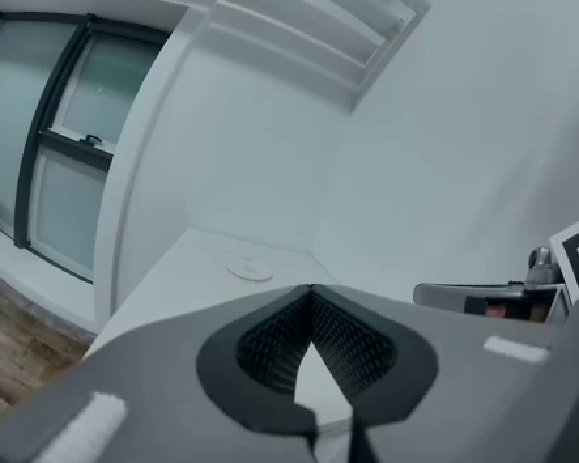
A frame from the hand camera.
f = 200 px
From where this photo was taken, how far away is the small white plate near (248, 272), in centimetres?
Close to 62.5 centimetres.
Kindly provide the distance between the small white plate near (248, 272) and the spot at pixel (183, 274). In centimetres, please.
I'd say 19.7 centimetres.
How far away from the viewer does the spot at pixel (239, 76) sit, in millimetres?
Maybe 769 millimetres.
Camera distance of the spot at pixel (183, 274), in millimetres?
I'd say 491 millimetres.
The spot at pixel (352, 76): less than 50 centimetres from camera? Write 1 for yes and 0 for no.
0
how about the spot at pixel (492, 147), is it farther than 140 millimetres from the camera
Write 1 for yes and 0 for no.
1
